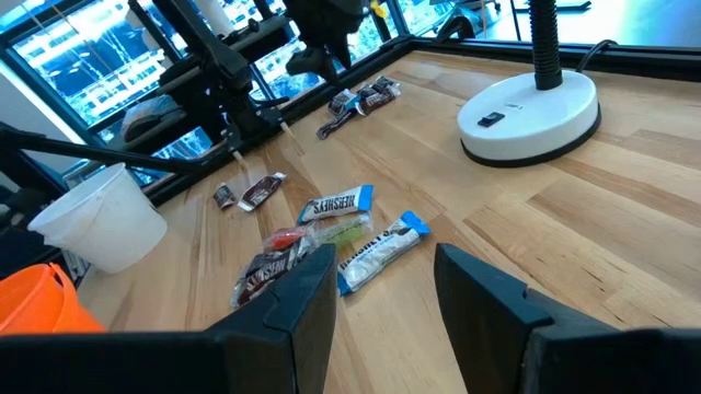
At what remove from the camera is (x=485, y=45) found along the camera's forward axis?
547 mm

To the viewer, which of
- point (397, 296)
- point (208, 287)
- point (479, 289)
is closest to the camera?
point (479, 289)

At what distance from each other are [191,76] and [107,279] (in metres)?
0.690

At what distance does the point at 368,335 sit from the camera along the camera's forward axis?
0.254 meters

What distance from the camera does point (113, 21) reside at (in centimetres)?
300.3

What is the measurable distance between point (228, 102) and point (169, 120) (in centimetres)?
56.3

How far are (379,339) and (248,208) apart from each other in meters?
0.304

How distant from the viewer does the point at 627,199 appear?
24.5 cm

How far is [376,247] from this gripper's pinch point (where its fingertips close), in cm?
19.1

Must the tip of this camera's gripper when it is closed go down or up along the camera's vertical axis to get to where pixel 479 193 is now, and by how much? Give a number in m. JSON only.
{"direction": "up", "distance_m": 0.022}

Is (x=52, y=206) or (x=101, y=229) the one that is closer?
(x=101, y=229)

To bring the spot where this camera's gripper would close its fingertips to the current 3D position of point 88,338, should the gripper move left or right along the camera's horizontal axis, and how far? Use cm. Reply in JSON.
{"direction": "left", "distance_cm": 3.7}

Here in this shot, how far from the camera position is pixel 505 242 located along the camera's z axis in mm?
264

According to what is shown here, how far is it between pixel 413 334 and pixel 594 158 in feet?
0.674

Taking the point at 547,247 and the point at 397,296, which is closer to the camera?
the point at 547,247

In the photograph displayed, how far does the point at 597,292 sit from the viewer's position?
0.680 ft

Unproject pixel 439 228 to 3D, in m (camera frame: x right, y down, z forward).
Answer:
(0.071, 0.027, 0.306)

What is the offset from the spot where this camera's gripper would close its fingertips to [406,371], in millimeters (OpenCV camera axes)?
(20, 91, 112)

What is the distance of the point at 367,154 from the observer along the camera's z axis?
470mm

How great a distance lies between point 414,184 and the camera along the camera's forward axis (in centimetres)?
37.1

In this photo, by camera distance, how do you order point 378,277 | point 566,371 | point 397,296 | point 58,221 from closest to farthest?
point 566,371
point 397,296
point 378,277
point 58,221

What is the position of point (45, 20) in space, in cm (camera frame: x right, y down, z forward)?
(-253.0, -142.8, 284.1)

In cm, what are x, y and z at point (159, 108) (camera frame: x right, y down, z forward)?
(-64.7, -28.6, 114.5)

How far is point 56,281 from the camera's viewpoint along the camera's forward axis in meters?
0.304

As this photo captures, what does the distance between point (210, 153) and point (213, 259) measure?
14.90 inches

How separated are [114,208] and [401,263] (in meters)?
0.427

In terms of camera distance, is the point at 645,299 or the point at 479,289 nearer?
the point at 479,289
